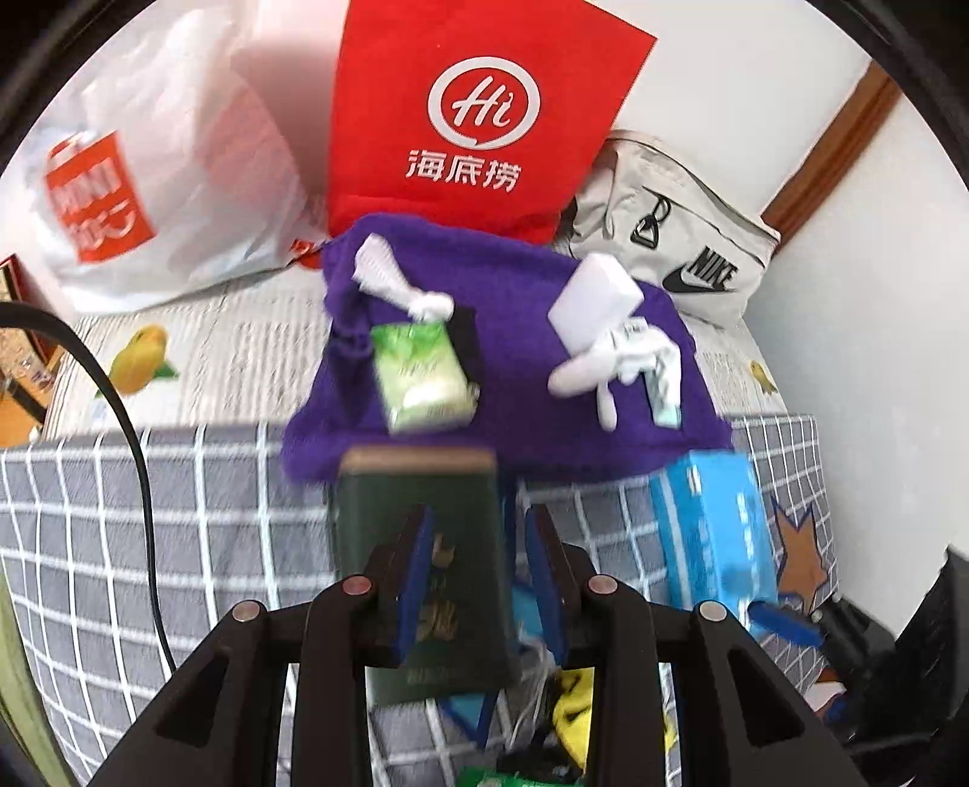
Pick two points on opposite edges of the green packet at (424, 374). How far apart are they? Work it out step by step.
Actual span: about 5.4 cm
Edge pixels: (378, 384), (460, 367)
Span in pixels = sqrt((460 - 378)^2 + (384 - 367)^2) = 84 px
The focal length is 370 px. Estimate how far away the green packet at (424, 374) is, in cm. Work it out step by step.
Depth = focal length * actual span / span in pixels = 370 * 5.4 / 84 = 23.8 cm
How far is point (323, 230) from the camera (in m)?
0.295
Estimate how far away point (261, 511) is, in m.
0.185
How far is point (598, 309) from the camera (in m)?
0.275
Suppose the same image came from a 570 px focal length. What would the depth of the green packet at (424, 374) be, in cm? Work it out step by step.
Depth = focal length * actual span / span in pixels = 570 * 5.4 / 84 = 36.6 cm
